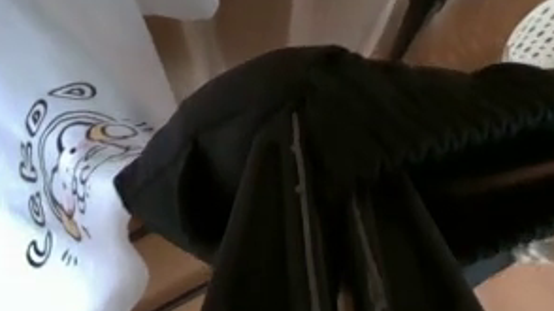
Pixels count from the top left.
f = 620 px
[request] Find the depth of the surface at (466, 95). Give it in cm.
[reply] 12.0 centimetres
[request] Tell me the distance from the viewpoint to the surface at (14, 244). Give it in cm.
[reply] 44.0 centimetres
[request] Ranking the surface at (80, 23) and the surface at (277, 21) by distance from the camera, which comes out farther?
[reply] the surface at (277, 21)
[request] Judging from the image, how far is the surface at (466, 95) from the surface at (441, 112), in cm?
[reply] 0.9 centimetres
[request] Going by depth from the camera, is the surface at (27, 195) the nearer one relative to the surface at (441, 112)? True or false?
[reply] false
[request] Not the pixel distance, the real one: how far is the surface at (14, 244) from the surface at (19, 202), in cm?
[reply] 3.0 centimetres
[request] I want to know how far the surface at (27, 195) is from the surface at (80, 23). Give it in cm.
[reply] 13.6 centimetres
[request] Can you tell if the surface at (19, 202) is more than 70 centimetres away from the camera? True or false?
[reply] false
